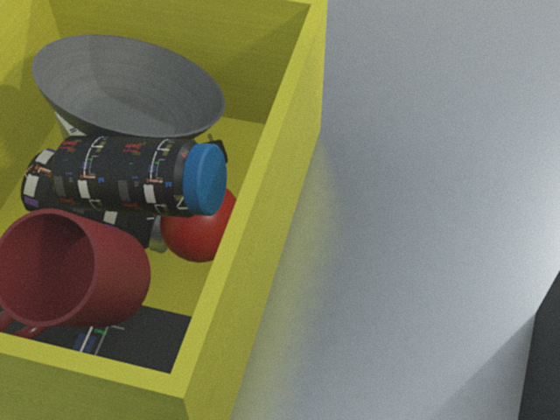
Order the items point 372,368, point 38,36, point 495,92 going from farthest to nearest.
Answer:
point 495,92, point 38,36, point 372,368

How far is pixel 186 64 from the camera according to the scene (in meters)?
0.70

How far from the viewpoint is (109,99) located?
26.80 inches

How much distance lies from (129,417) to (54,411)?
0.07m

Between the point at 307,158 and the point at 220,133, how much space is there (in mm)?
109

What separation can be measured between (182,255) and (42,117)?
27.1 cm

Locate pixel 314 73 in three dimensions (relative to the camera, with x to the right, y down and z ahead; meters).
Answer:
(0.033, -0.128, 0.661)

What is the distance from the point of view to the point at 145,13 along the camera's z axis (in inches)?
27.64

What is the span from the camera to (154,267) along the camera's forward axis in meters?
0.67

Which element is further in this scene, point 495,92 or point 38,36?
point 495,92

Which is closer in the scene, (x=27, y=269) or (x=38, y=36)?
(x=27, y=269)

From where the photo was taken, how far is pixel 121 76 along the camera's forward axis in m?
0.70

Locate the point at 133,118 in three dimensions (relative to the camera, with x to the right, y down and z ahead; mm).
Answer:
(-139, -87, 667)

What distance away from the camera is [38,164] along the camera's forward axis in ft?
2.09

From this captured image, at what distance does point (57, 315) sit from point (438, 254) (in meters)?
0.36

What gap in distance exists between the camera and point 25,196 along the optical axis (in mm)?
637

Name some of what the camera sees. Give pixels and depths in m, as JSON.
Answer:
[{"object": "mug", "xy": [65, 270], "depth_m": 0.529}, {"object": "bowl", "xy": [127, 87], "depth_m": 0.700}]

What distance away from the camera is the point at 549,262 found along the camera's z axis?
67.0 cm
